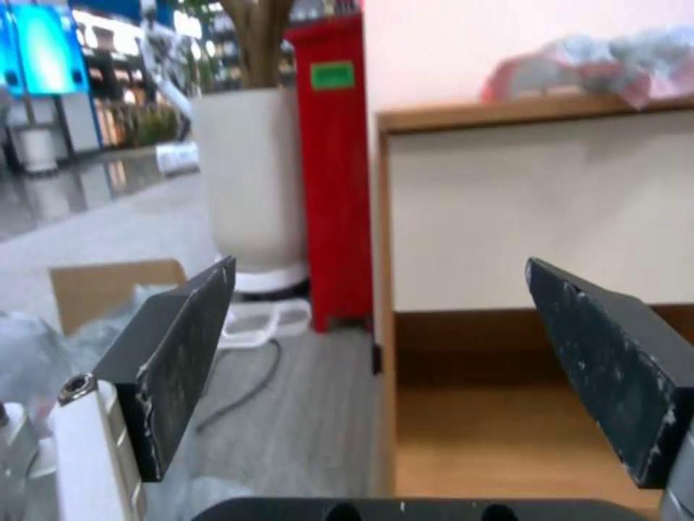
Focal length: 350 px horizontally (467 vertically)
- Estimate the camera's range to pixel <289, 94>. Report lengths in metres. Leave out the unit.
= 0.917
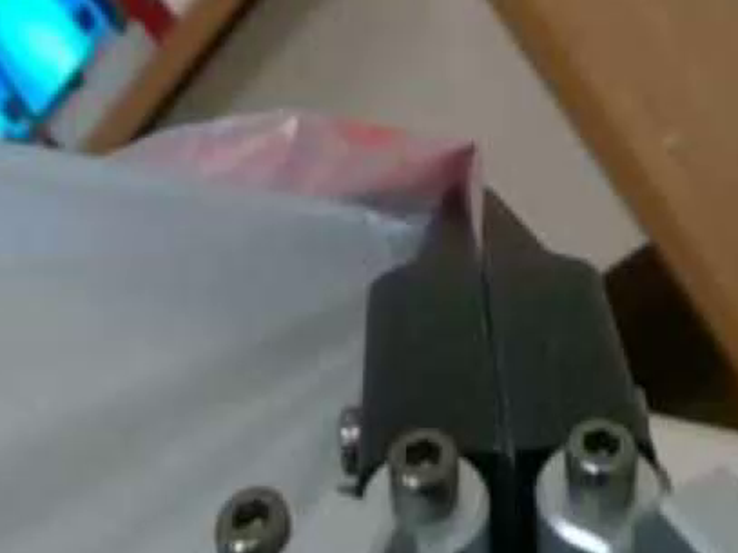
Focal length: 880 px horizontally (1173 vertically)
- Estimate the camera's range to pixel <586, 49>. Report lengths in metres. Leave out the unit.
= 0.314
